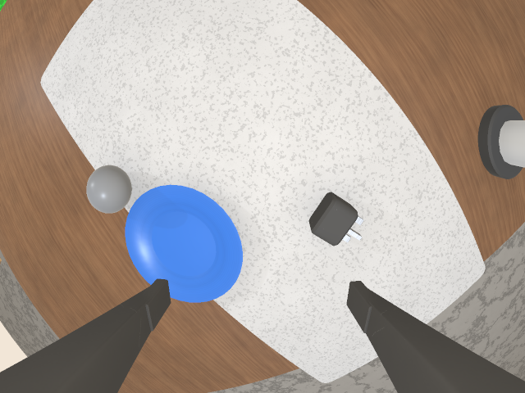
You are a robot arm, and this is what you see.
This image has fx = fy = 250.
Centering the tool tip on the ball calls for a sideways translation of 14.8 cm left.
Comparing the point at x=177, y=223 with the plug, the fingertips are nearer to the plug.
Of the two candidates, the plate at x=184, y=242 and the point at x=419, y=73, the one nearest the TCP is the plate.
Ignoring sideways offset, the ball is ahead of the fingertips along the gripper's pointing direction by 9.8 cm.
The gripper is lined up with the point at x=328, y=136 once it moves 6.6 cm right and 9.8 cm up.
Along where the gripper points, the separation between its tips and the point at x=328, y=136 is 11.6 cm.
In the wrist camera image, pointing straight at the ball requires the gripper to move up.
